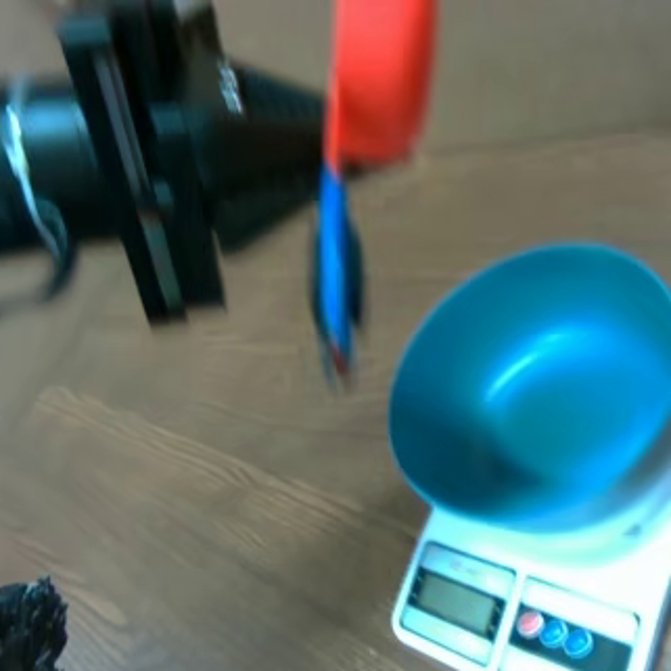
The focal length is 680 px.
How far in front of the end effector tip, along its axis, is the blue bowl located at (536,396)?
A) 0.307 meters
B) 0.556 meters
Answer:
A)
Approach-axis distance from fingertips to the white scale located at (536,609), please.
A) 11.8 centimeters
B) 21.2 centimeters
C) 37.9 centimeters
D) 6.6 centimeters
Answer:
B)
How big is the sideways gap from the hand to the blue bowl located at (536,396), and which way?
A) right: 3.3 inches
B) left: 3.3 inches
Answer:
A)
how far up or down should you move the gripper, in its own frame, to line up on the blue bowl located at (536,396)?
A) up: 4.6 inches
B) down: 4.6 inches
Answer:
B)
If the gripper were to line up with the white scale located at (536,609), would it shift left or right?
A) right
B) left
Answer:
A)
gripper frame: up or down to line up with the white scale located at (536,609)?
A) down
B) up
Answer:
A)
